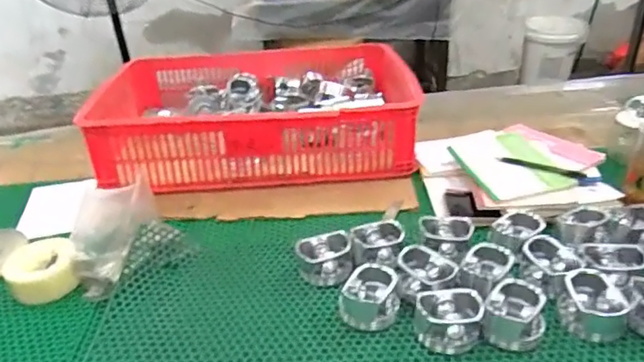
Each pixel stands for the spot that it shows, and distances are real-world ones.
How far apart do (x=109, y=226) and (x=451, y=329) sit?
489 millimetres

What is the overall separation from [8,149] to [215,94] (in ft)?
1.54

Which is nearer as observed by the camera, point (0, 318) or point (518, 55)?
point (0, 318)

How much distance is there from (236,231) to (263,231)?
45mm

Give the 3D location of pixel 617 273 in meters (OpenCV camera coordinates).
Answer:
(0.373, 0.117, 0.665)

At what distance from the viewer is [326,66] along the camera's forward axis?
123.9cm

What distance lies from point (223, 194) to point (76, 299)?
0.999 feet

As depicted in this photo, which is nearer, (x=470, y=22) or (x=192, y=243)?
(x=192, y=243)

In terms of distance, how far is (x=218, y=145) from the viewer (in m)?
0.92

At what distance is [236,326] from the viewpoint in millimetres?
672

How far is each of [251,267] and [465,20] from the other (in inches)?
86.75

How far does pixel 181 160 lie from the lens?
3.065 feet

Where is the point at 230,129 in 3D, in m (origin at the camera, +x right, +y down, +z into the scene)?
(-0.159, -0.088, 0.909)

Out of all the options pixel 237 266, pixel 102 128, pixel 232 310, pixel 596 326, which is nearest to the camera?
pixel 596 326

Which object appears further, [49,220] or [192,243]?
[49,220]

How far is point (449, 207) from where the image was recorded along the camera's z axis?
872 millimetres

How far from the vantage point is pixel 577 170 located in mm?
864

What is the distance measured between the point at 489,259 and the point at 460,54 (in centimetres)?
217.6

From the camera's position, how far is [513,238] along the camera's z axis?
0.75 meters

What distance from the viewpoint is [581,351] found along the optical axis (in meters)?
0.60

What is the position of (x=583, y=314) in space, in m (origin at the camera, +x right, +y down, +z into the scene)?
(0.310, 0.158, 0.625)

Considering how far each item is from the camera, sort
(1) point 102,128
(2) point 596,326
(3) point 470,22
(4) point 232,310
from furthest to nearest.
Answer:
(3) point 470,22, (1) point 102,128, (4) point 232,310, (2) point 596,326

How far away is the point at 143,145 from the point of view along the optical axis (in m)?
0.92
